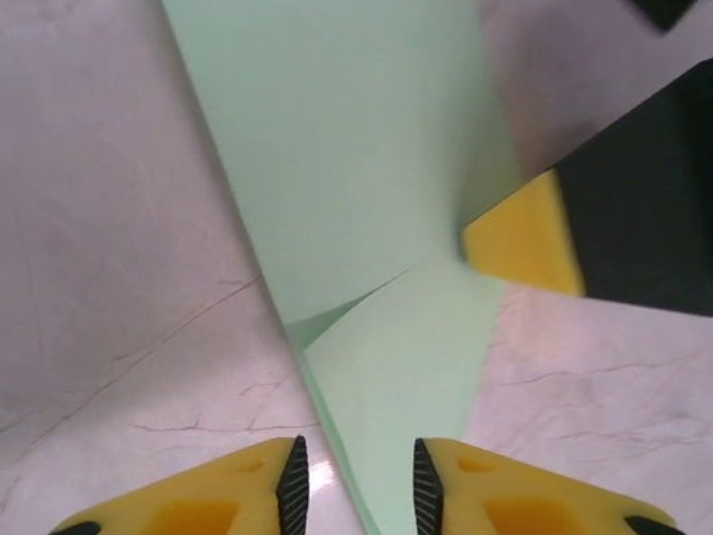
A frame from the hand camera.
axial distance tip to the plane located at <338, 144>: 8.8 centimeters
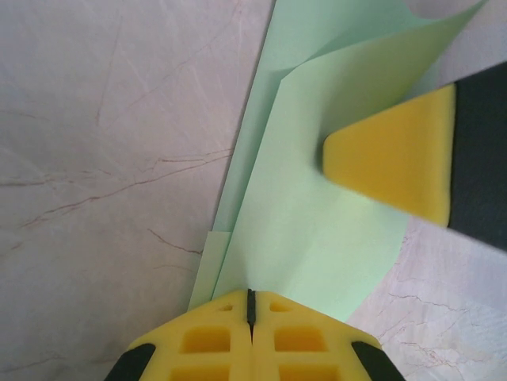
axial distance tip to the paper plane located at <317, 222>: 2.6 centimeters
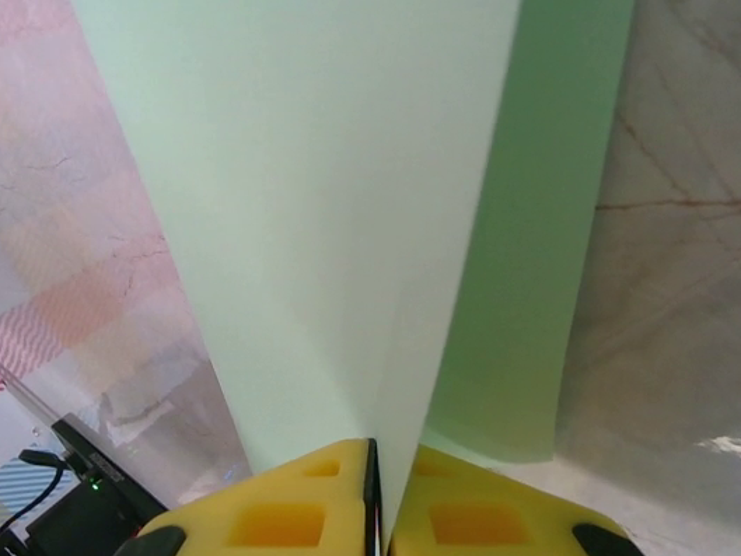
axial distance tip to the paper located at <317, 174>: 2.0 centimeters
